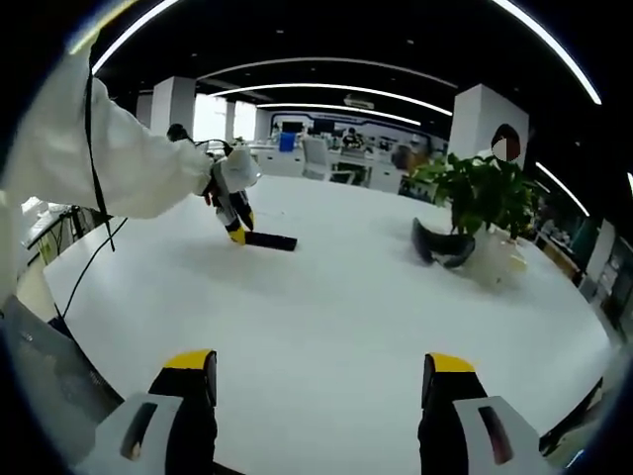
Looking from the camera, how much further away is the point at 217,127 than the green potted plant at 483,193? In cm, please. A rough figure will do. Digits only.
343
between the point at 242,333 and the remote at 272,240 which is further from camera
remote at 272,240
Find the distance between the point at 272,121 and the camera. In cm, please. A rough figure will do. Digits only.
435
